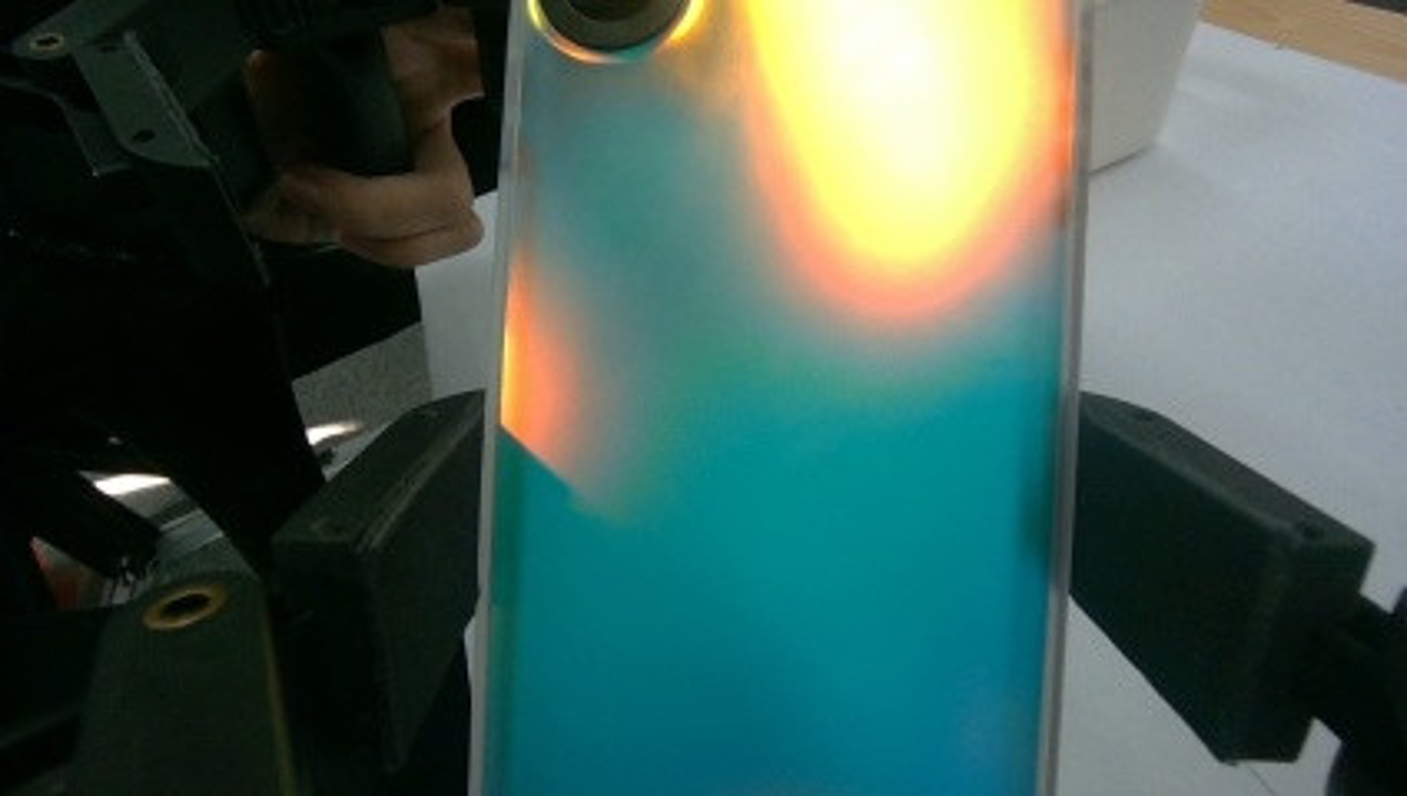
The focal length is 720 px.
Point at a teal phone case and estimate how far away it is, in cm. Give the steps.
Position in the image: (788, 203)
Edges: (496, 391), (1070, 404)
Size in pixels = sqrt((1070 - 496)^2 + (404 - 391)^2) = 574 px
Actual size: about 6.2 cm
Distance from the camera = focal length * actual size / size in pixels = 720 * 6.2 / 574 = 7.8 cm
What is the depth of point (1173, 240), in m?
0.32
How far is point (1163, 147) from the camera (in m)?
0.36
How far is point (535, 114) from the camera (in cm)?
7.8
